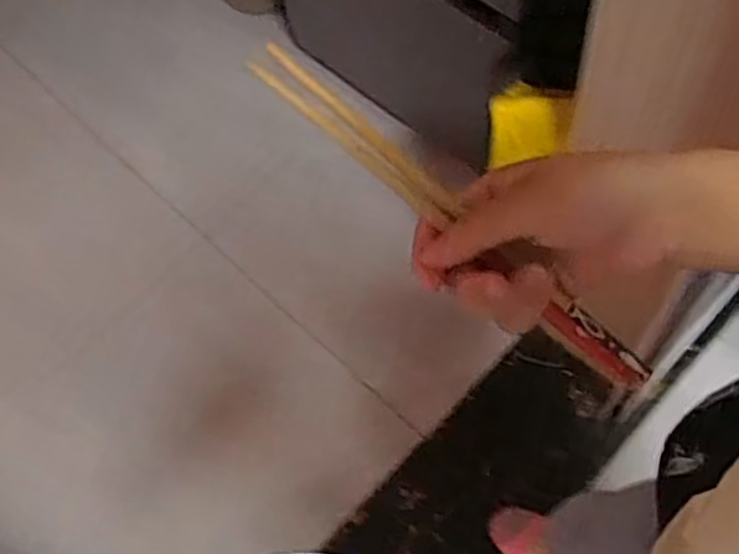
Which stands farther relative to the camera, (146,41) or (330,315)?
(146,41)

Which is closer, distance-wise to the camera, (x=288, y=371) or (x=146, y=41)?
(x=288, y=371)

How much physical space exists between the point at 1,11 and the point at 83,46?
9.26 inches

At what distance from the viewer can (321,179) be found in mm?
1630

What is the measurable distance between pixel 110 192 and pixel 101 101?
0.237 m

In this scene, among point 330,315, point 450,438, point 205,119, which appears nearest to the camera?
point 450,438

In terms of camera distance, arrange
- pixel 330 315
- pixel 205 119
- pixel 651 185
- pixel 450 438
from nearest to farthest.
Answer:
pixel 651 185 < pixel 450 438 < pixel 330 315 < pixel 205 119

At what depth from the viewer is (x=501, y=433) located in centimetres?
131.8

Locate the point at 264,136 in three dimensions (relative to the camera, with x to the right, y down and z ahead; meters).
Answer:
(-0.228, -0.305, 1.682)

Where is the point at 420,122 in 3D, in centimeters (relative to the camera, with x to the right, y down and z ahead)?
(12.1, -36.3, 180.7)

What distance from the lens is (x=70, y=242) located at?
163.0 cm

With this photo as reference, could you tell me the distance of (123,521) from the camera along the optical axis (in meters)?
1.381

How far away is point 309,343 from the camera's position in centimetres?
146.3

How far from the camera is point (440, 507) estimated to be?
1302mm

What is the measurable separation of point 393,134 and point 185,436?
2.431 feet

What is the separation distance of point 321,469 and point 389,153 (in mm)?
1114

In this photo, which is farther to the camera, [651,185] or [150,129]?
[150,129]

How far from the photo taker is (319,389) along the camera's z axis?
1435 millimetres

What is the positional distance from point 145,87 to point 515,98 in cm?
110.6

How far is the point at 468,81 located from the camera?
5.441 feet

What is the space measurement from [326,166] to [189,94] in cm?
37.5

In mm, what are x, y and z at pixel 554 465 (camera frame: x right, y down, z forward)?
(315, 321, 1305)

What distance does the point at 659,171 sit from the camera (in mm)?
337
